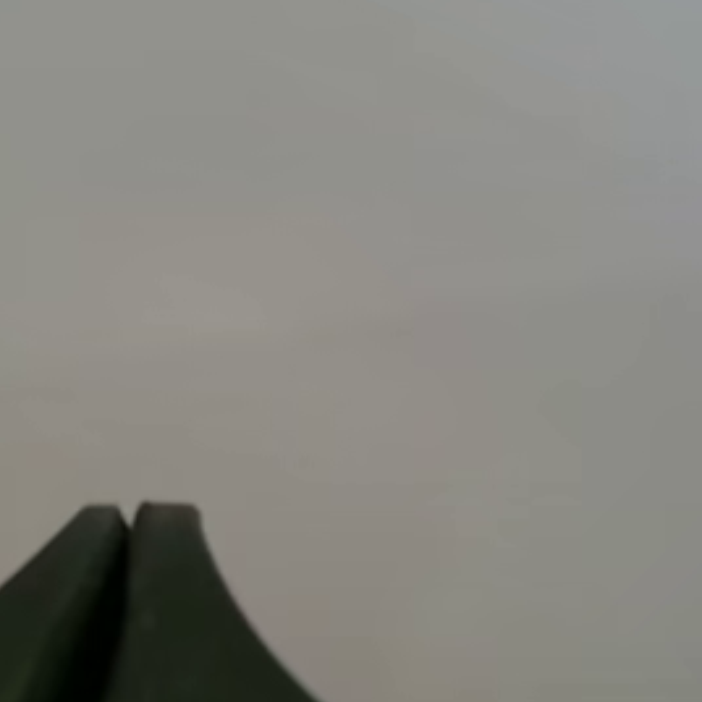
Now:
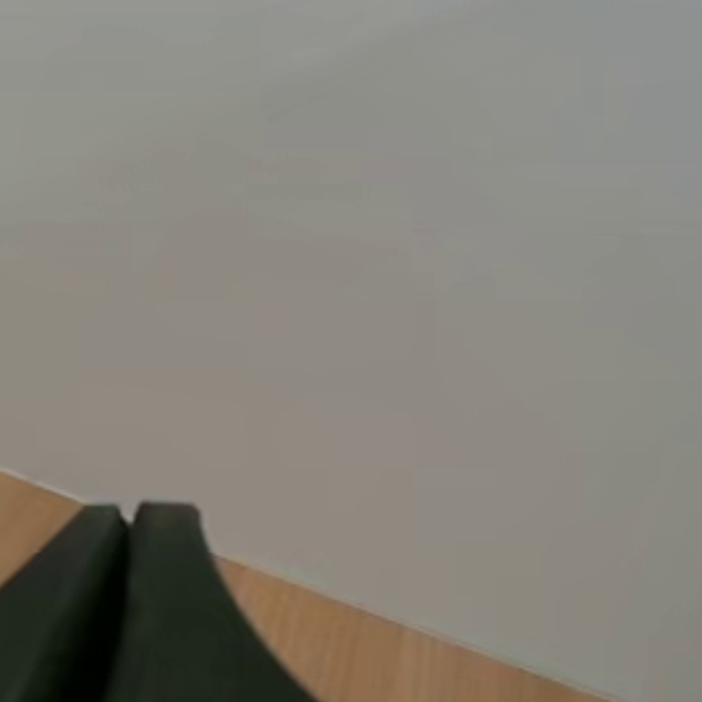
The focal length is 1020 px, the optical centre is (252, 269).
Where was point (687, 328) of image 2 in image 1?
[408, 696]
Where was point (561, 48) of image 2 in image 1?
[264, 421]
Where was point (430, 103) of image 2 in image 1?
[127, 442]
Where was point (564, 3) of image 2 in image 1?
[264, 379]
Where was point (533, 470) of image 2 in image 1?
out of view
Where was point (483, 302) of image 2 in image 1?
hidden
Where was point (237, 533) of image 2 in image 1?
out of view
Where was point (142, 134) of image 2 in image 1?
out of view
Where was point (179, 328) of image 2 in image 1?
out of view
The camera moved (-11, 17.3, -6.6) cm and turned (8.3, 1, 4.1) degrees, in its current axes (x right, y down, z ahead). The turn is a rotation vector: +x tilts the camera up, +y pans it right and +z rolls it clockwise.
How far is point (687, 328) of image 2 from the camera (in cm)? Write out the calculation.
In image 1: (408, 696)
Lens distortion: small
Corrected for the turn = (408, 696) rotated by (-8.3, -1, -4.1) degrees = (439, 868)
Disparity in y = 868 - 328 = 540 px
Pixels from centre = 868 - 269 = 599 px
Depth = (focal length * move down - pixels from centre * move ahead) / disparity = (1020 * 17.3 - 599 * (-6.6)) / 540 = (17646 - (-3953.4)) / 540 = 21599.4 / 540 = 40.0 cm
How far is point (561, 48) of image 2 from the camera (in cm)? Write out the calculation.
In image 1: (264, 421)
Lens distortion: small
Corrected for the turn = (264, 421) rotated by (-8.3, -1, -4.1) degrees = (263, 576)
Disparity in y = 576 - 48 = 528 px
Pixels from centre = 576 - 269 = 307 px
Depth = (focal length * move down - pixels from centre * move ahead) / disparity = (1020 * 17.3 - 307 * (-6.6)) / 528 = (17646 - (-2026.2)) / 528 = 19672.2 / 528 = 37.3 cm
